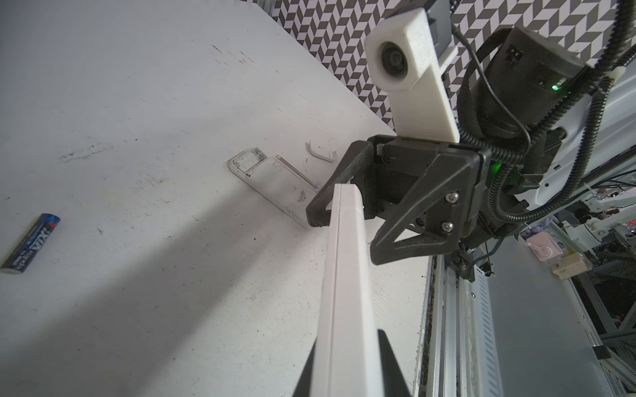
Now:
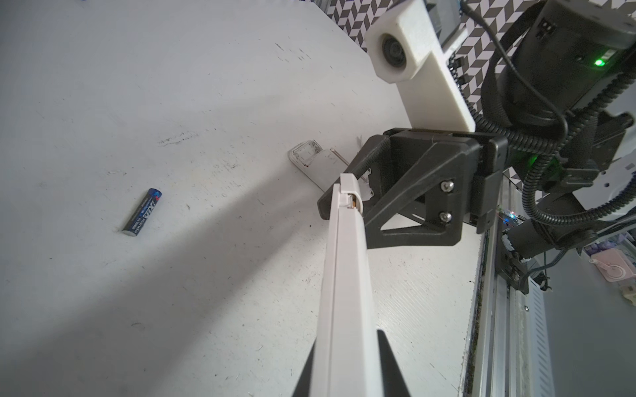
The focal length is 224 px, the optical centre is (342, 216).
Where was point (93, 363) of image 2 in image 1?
out of view
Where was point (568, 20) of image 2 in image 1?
moved
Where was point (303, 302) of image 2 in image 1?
[248, 321]
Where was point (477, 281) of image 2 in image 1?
[430, 274]
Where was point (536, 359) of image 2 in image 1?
[483, 341]
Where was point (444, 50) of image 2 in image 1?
moved
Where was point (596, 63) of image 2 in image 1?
moved
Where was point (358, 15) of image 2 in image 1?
[304, 19]
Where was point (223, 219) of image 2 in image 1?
[148, 241]
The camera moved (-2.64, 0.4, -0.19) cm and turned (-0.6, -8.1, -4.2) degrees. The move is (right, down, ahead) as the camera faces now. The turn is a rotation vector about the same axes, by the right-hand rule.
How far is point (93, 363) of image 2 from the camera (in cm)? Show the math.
Match in image 1: out of view, so can't triangulate
Depth ≈ 14.4 cm
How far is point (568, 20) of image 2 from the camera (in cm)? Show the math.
Match in image 1: it moved, so can't triangulate
Depth ≈ 13.3 cm
